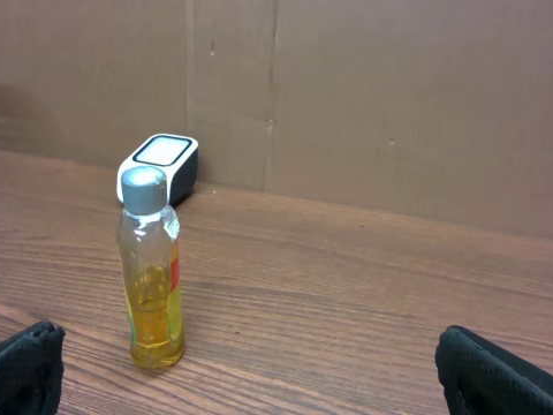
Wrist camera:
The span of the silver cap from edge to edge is 3 cm.
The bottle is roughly 4 cm across.
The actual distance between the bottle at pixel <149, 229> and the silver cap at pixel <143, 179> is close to 4 cm.
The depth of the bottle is 26 cm.
